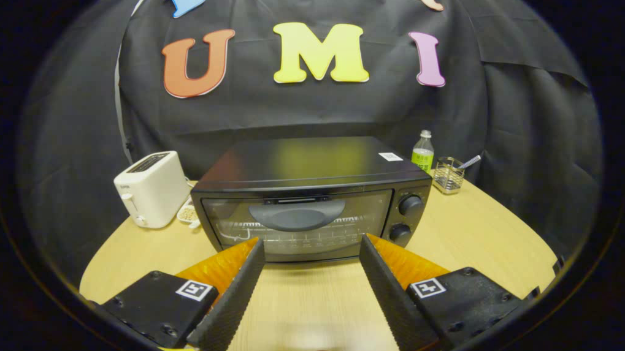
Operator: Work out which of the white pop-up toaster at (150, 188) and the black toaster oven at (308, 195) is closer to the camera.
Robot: the black toaster oven
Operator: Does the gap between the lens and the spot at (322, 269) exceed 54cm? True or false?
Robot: false
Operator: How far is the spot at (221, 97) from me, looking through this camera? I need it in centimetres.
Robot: 57.4cm
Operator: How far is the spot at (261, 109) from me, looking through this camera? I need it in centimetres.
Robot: 61.4cm
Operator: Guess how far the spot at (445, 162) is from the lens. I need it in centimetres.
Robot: 51.9cm
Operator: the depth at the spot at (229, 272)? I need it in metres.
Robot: 0.094m
